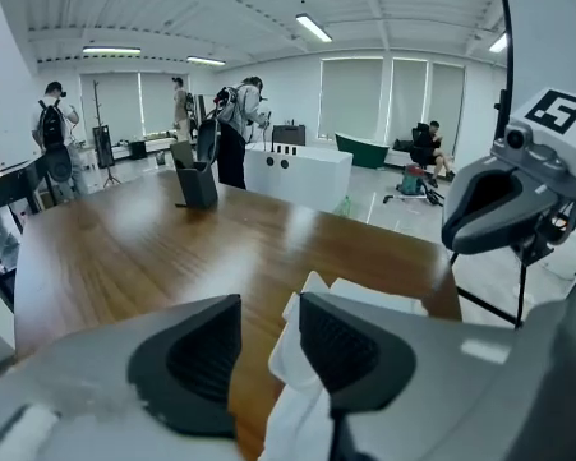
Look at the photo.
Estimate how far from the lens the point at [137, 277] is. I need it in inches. 9.6 inches
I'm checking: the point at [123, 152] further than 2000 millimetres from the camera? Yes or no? Yes
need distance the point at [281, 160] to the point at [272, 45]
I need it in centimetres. 369.7 centimetres
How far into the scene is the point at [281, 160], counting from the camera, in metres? 2.075 metres
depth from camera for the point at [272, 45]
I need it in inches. 128.6 inches
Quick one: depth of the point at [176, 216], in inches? 16.0 inches
